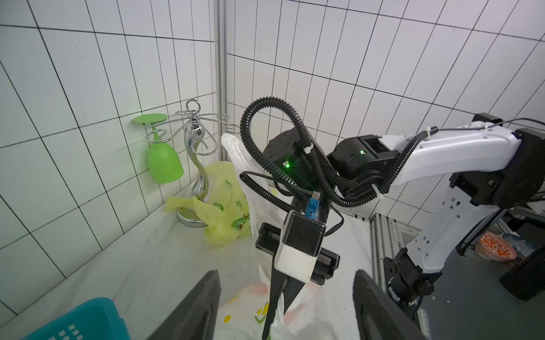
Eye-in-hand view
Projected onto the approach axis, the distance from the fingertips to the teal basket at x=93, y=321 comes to 117 mm.
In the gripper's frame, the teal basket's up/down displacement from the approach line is 269 mm down.
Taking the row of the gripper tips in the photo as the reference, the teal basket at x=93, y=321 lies below it.
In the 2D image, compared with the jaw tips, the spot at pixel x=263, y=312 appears lower.
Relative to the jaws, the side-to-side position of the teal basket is 317 mm left.
